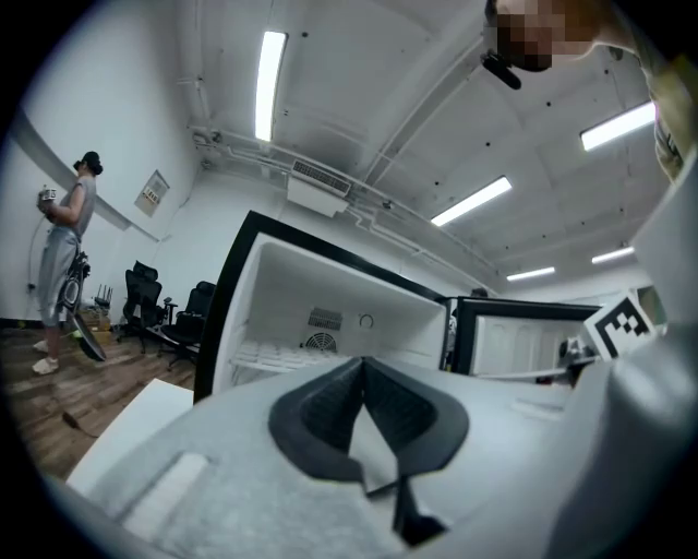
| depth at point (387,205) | 2415 millimeters. |
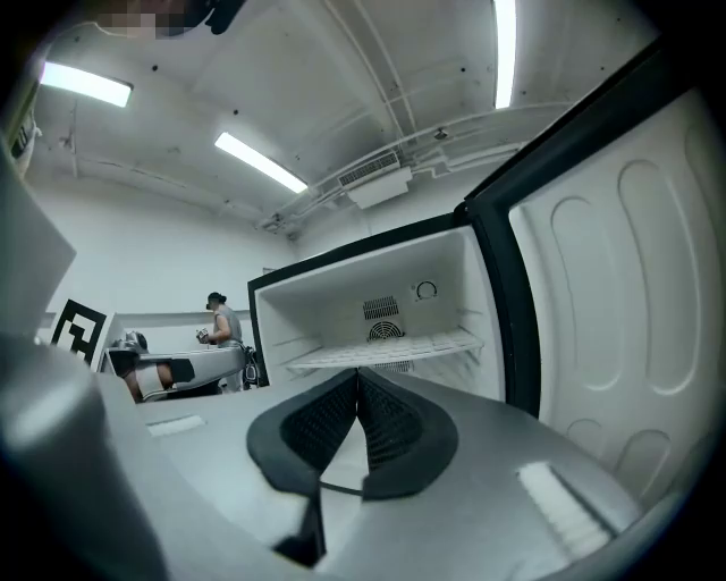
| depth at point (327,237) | 3506 millimeters. |
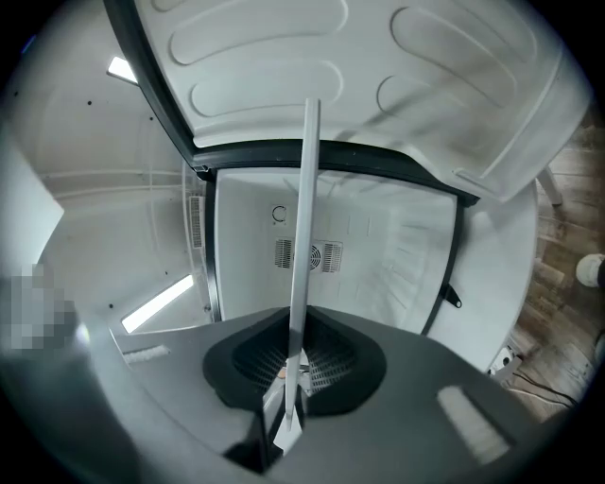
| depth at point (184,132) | 117 millimeters. |
